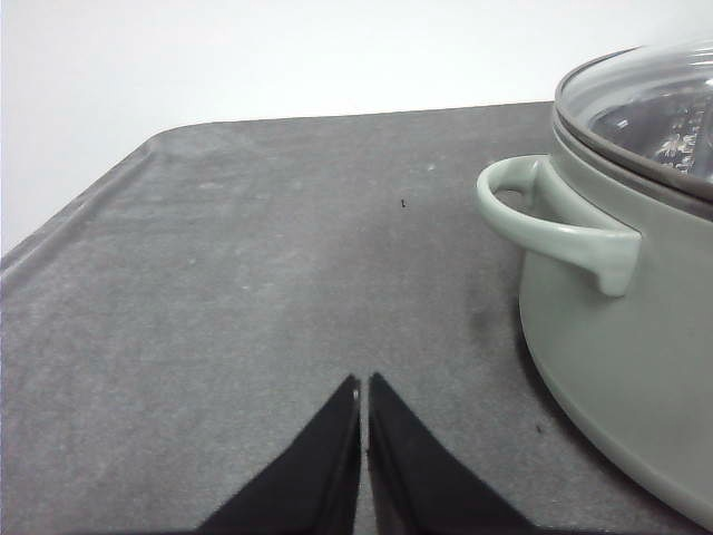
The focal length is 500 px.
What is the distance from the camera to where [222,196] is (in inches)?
20.58

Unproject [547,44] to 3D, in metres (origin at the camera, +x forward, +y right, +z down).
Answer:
(0.660, 0.229, -0.289)

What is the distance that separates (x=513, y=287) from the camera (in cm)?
35.4

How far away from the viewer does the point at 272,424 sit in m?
0.271

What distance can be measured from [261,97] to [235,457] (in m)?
0.573

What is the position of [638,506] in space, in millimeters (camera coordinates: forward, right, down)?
(217, 115, 103)

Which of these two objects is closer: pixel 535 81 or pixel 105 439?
pixel 105 439

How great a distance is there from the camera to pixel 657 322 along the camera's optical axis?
6.58 inches

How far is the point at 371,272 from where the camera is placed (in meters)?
0.384

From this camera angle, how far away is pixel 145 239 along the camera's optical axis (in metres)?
0.455

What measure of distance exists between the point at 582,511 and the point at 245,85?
0.657m

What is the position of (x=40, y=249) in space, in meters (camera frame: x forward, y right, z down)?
(0.446, -0.290, -0.016)

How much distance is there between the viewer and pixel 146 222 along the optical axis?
48.4 cm

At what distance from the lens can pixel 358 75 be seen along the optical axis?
0.691m

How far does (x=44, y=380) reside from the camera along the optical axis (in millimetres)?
312

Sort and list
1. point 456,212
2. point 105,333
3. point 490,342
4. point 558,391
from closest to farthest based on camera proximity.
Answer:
point 558,391 < point 490,342 < point 105,333 < point 456,212

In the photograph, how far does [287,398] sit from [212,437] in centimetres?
4.4

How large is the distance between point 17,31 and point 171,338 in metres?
0.603

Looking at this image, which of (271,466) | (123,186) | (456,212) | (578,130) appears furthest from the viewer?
(123,186)

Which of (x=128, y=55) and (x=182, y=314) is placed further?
(x=128, y=55)

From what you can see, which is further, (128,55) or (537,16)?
(128,55)

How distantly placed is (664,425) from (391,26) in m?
0.605

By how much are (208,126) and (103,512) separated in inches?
24.10
